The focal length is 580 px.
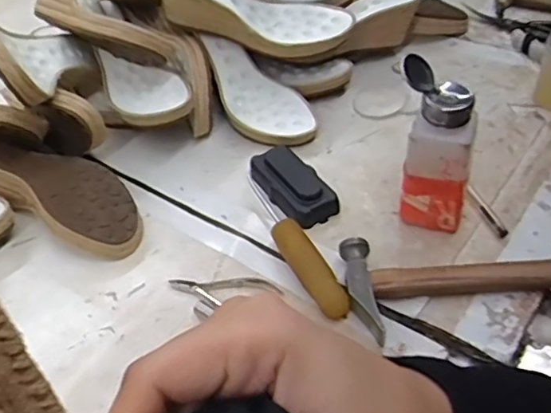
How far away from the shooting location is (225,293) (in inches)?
19.93

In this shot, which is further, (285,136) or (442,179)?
(285,136)

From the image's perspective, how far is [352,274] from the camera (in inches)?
19.34

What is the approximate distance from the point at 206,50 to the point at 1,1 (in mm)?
572

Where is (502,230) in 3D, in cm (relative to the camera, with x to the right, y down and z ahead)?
(20.9, 2.1, 54.1)

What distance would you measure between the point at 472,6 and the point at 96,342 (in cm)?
69.9

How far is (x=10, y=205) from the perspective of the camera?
587mm

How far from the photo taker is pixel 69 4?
641mm

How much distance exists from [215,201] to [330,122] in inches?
6.90

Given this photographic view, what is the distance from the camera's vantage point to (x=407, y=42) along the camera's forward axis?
0.776 metres

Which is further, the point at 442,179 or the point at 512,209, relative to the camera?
the point at 512,209

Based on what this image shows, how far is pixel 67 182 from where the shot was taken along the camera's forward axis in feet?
1.852

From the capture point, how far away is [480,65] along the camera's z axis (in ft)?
2.420

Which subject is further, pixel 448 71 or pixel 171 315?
pixel 448 71

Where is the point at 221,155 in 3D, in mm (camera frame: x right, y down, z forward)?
(-61, -57, 655)

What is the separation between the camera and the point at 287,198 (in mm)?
573

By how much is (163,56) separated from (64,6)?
136 millimetres

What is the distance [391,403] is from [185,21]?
0.559m

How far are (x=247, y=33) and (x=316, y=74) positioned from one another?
107 mm

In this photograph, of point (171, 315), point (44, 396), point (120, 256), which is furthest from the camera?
point (120, 256)

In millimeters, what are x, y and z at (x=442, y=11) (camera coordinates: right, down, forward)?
(229, -267, 794)

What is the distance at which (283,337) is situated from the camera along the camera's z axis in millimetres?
178

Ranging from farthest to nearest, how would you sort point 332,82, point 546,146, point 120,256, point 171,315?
point 332,82 > point 546,146 > point 120,256 > point 171,315
